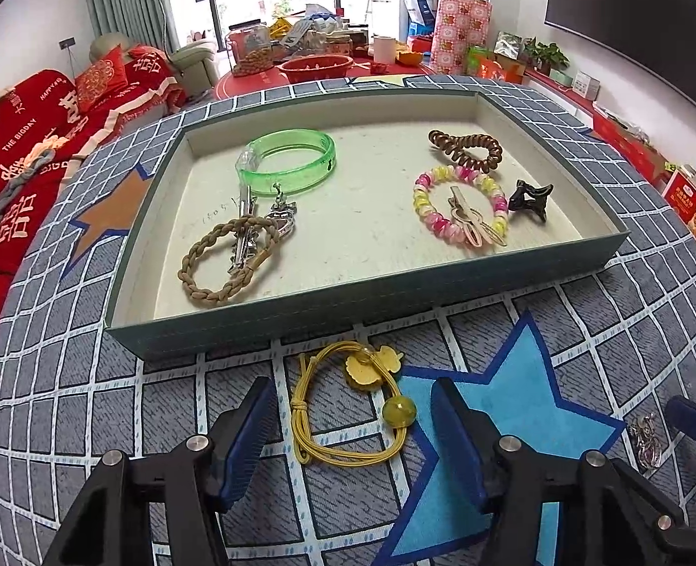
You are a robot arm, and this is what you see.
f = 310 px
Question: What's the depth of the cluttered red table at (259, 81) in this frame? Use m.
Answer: Approximately 0.773 m

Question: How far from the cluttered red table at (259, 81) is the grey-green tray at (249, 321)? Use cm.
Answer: Approximately 94.1 cm

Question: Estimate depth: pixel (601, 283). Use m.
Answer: Approximately 0.149 m

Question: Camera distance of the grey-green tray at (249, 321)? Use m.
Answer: Approximately 0.118 m

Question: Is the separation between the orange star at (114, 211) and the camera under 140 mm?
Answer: No

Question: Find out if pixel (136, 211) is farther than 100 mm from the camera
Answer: Yes

